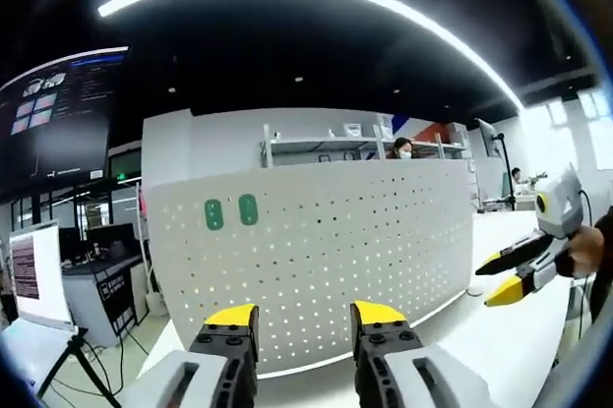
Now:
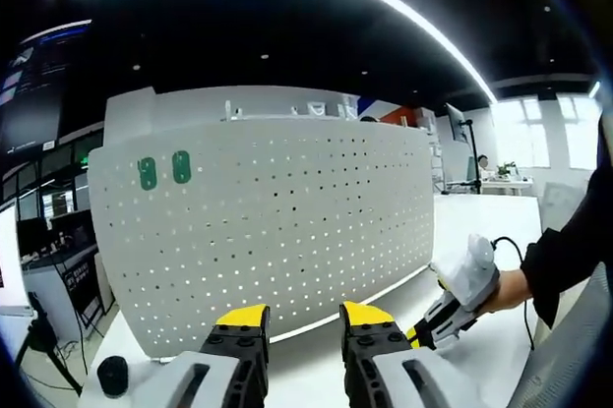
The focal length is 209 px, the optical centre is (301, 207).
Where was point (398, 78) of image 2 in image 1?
[429, 94]
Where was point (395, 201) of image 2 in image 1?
[431, 225]
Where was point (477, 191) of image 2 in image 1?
[512, 206]
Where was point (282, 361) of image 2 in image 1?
[320, 376]
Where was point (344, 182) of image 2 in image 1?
[385, 213]
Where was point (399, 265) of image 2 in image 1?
[435, 287]
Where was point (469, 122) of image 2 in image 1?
[501, 136]
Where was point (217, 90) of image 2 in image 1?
[254, 113]
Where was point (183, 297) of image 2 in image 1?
hidden
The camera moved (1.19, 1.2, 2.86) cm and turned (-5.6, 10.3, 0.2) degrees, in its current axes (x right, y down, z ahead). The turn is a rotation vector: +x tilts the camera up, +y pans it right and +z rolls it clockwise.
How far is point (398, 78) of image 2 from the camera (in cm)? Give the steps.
Match in image 1: (429, 94)
Lens distortion: too large to triangulate
Depth by eye ≈ 294.6 cm
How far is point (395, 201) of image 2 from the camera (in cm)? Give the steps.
Match in image 1: (431, 225)
Lens distortion: too large to triangulate
Depth by eye ≈ 40.9 cm
